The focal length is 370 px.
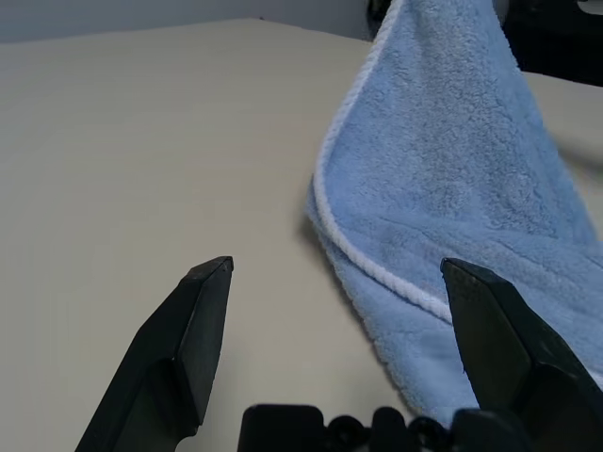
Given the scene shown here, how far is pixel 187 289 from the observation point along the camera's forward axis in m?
0.091

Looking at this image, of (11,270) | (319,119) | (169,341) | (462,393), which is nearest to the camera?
(169,341)

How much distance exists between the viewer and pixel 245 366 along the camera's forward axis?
174 millimetres

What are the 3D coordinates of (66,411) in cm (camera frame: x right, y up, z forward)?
(-10.1, -7.8, 15.8)

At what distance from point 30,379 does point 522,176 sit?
29.7cm

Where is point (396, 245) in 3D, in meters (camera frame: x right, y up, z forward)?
(0.058, -0.009, 0.229)

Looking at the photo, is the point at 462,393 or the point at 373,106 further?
the point at 373,106

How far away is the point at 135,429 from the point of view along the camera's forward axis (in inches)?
2.50

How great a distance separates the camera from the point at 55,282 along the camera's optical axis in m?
0.215

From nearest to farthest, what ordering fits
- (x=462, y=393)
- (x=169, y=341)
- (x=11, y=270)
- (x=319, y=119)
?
1. (x=169, y=341)
2. (x=462, y=393)
3. (x=11, y=270)
4. (x=319, y=119)

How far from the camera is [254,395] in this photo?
164 mm

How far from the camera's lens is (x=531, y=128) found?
0.801 feet

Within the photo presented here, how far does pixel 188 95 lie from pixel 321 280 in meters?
0.332

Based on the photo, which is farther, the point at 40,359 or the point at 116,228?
the point at 116,228

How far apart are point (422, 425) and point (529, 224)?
0.221 m

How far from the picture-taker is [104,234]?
0.247 meters

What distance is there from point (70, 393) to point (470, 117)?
0.275 metres

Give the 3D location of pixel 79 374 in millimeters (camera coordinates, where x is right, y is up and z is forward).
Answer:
(-103, -67, 171)

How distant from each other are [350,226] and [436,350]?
9.4 cm

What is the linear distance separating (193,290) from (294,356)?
0.331ft

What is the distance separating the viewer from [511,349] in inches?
3.11

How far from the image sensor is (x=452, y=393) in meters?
0.162

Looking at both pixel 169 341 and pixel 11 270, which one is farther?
pixel 11 270
